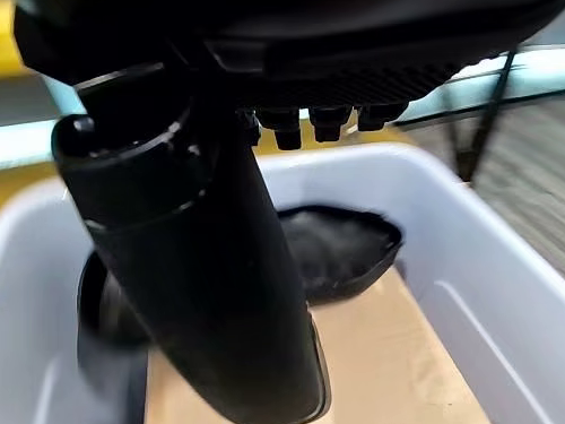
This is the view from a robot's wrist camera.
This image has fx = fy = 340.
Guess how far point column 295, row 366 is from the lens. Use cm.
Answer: 8.3
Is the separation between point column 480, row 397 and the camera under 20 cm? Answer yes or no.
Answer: no
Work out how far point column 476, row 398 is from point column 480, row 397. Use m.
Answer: 0.004
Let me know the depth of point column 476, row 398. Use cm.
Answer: 26.9
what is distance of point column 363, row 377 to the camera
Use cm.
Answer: 27.5
